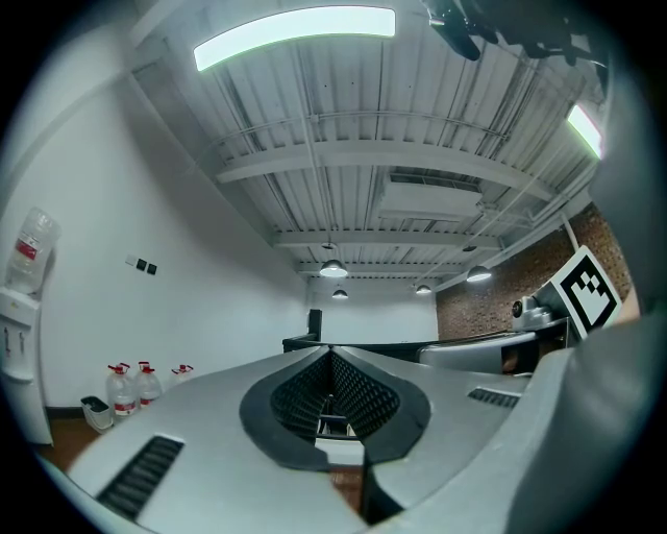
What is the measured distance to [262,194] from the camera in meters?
2.332

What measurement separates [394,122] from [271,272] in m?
3.314

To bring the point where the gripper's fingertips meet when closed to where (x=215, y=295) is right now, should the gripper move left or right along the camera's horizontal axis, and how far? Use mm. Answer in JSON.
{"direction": "left", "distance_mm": 1564}

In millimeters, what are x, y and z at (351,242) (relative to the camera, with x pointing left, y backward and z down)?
(-374, -3123, -430)

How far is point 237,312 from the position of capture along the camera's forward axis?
2.188 meters

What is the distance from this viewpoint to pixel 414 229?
3062 millimetres

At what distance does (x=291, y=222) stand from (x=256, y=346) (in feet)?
8.263

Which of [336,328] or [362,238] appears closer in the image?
[362,238]

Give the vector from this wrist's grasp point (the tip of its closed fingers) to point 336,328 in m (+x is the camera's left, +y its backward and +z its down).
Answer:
(-0.092, -4.967, 2.116)

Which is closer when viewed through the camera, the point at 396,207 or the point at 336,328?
the point at 396,207

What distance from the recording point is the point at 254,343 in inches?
100.85

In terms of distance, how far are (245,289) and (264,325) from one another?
3.212 feet

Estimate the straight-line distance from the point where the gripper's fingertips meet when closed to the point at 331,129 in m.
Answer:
2.015

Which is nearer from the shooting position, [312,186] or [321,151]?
[321,151]

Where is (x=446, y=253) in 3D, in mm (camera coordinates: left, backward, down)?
(-3220, -3900, -281)

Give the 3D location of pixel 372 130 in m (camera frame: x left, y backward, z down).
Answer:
(-0.437, -1.408, -1.474)

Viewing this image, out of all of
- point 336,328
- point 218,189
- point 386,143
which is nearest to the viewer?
point 386,143

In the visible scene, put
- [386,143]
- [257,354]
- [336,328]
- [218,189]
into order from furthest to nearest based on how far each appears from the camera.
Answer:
[336,328], [257,354], [218,189], [386,143]

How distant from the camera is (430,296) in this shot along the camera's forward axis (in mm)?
5214

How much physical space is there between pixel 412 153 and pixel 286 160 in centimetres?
136.3

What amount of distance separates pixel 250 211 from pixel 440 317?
657.5 centimetres

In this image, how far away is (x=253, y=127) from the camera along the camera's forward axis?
4.265 ft

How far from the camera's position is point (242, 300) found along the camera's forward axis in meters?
2.330

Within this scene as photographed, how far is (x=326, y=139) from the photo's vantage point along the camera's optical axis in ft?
5.010

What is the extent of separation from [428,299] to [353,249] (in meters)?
3.586

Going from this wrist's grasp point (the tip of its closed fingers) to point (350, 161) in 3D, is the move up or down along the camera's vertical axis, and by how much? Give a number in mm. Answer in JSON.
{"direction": "up", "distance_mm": 1170}

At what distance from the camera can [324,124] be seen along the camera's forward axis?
4.476ft
